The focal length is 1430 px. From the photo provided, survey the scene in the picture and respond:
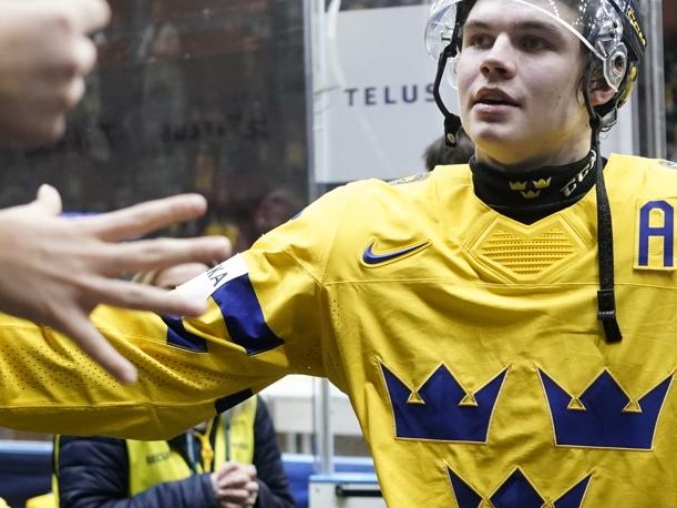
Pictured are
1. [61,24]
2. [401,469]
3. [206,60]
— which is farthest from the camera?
[206,60]

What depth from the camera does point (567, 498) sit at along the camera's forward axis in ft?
6.47

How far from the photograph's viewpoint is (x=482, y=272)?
6.88ft

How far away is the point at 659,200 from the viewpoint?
2087 mm

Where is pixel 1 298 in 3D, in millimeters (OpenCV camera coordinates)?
(-292, 38, 1289)

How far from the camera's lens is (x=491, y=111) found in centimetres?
212

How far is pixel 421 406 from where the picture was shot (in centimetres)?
207

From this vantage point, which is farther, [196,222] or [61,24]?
[196,222]

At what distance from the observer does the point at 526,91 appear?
213 centimetres

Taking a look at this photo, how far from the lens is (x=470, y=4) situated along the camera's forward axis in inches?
89.8

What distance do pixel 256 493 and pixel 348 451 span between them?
14.1 feet

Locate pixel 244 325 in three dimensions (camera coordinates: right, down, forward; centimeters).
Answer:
(-14, 10, 212)

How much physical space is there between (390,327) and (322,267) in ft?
0.45

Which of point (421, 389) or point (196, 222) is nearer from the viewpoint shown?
point (421, 389)

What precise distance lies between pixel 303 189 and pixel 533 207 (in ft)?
13.8

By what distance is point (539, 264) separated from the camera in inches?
82.2

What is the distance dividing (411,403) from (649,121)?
2009 mm

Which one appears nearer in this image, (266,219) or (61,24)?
(61,24)

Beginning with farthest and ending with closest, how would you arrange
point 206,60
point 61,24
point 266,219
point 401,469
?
point 206,60
point 266,219
point 401,469
point 61,24

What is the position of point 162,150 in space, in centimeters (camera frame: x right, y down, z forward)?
(-115, -68, 953)

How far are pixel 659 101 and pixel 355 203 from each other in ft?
5.95

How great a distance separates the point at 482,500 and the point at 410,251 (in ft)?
1.26

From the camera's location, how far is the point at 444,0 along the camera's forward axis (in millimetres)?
2276
